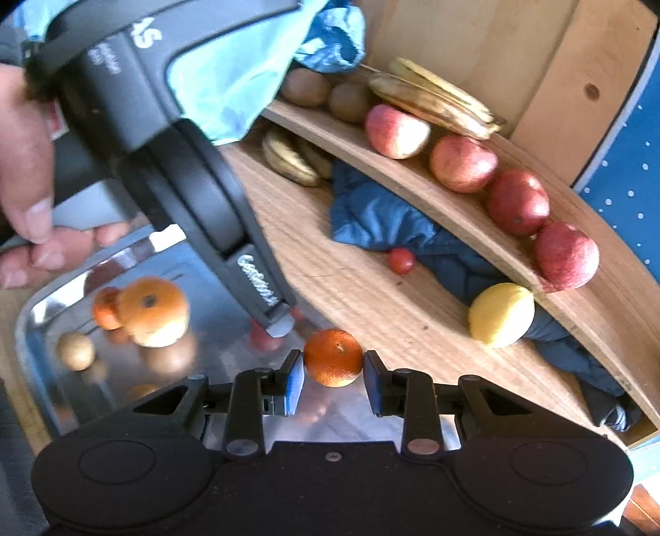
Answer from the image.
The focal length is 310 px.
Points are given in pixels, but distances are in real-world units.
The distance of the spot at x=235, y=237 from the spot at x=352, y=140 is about twenty-six centimetres.
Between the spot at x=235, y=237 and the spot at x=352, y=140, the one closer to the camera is the spot at x=235, y=237.
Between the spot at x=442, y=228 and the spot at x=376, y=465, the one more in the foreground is the spot at x=376, y=465.
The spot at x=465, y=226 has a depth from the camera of twenty-five centimetres.
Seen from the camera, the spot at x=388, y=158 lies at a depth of twenty-nine centimetres.
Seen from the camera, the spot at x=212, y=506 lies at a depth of four centimetres.
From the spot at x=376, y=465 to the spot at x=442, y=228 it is twenty-six centimetres.
